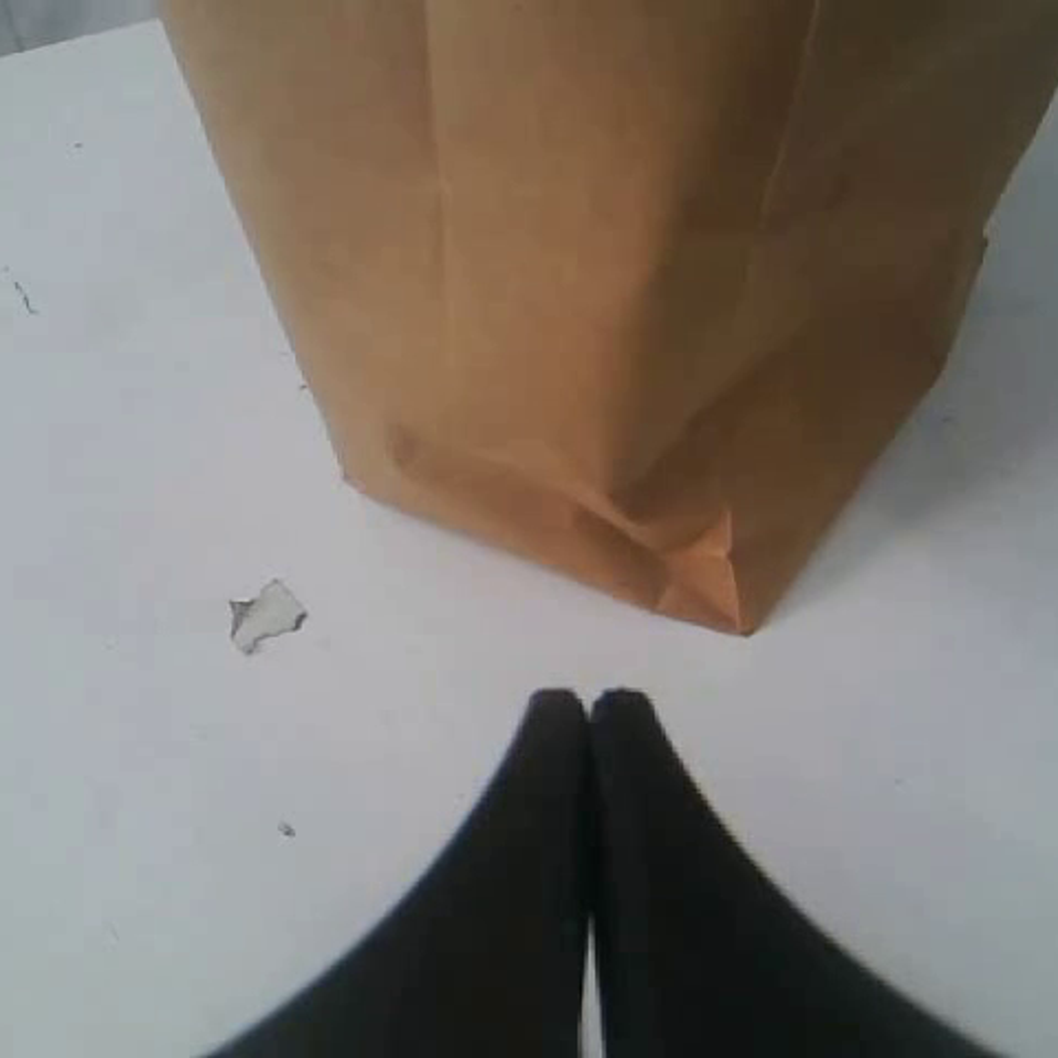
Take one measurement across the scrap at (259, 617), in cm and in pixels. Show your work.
True size ≈ 1.8 cm
Opposite edges: (230, 633), (296, 598)
Apparent size = √((296 − 230)² + (633 − 598)²) = 75 px
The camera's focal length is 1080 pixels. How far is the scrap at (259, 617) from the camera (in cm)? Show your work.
Depth = focal length × true size ÷ apparent size = 1080 × 1.8 ÷ 75 = 25.9 cm
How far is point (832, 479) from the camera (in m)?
0.289
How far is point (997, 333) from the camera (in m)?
0.352
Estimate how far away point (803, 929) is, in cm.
7.3
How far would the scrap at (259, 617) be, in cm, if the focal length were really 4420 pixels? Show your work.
Depth = focal length × true size ÷ apparent size = 4420 × 1.8 ÷ 75 = 106.1 cm
